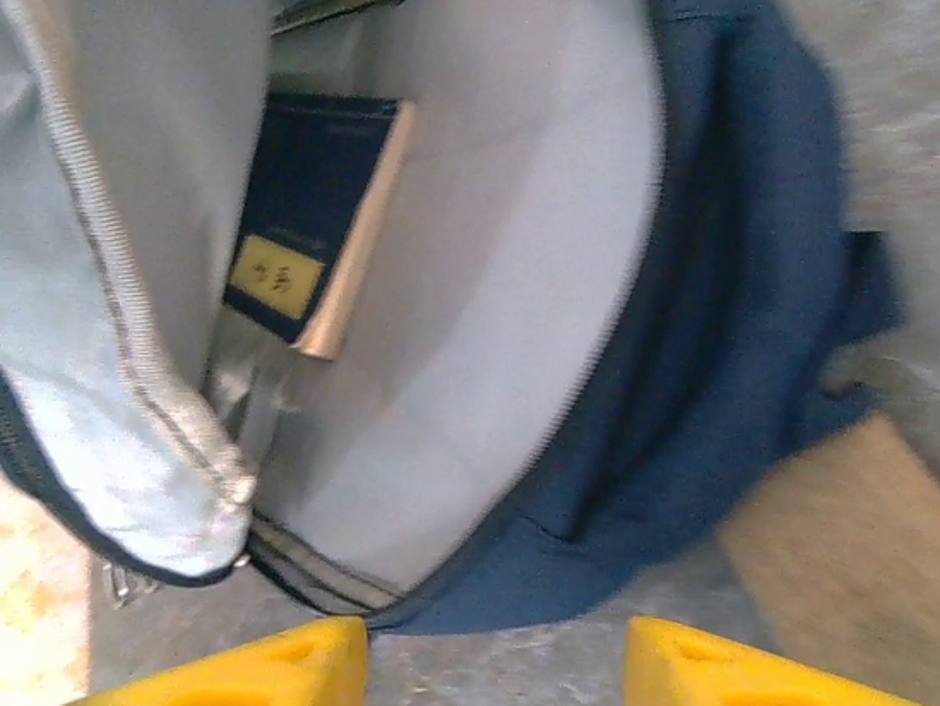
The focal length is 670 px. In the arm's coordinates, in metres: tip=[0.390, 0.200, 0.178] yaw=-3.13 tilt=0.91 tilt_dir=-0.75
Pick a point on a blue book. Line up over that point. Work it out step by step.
Blue book: at (309, 215)
Spot straight below the gripper: (807, 562)
Offset right in the picture ≈ -0.210 m
Offset up in the picture ≈ 0.150 m
Picture right, in the arm's axes = (cos(yaw), sin(yaw)) = (cos(-3.13), sin(-3.13)) = (-1.000, -0.012)
Picture up, in the arm's axes = (-sin(yaw), cos(yaw)) = (0.012, -1.000)
Move = offset right × picture right + offset up × picture up = -0.210 × (-1.000, -0.012) + 0.150 × (0.012, -1.000) = (0.212, -0.147) m
New position = tip + move = (0.390, 0.200) + (0.212, -0.147) = (0.602, 0.053) m
Distance to move = √(0.212² + (-0.147)²) = 0.258 m
Lined up to begin with (within 0.02 m)? 0.258 ≥ 0.02, so no
